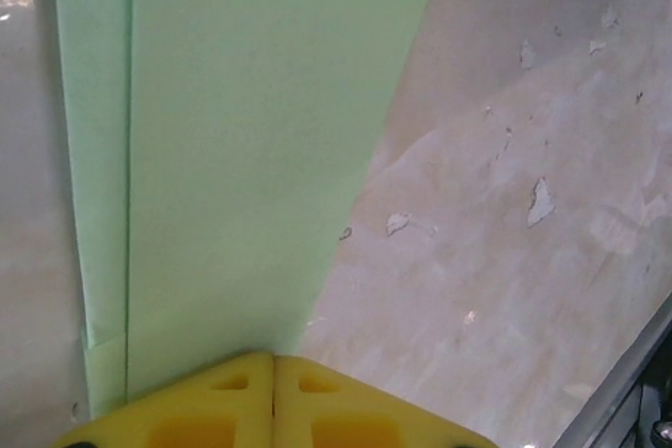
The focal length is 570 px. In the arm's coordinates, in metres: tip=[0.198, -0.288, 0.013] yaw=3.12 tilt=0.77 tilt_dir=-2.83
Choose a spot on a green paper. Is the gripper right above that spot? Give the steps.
Green paper: at (280, 8)
Going straight down, the gripper lands at: (262, 378)
Offset right in the image ≈ 0.000 m
Offset up in the image ≈ 0.059 m
Image right, in the arm's axes = (cos(yaw), sin(yaw)) = (cos(3.12), sin(3.12)) = (-1.000, 0.022)
Image up, in the arm's axes = (-sin(yaw), cos(yaw)) = (-0.022, -1.000)
Move = offset right × image right + offset up × image up = 0.000 × (-1.000, 0.022) + 0.059 × (-0.022, -1.000) = (-0.001, -0.059) m
New position = tip + move = (0.198, -0.288) + (-0.001, -0.059) = (0.197, -0.347) m
Length of the move = √((-0.001)² + (-0.059)²) = 0.059 m
Lined up (within 0.02 m)? 0.059 ≥ 0.02, so no
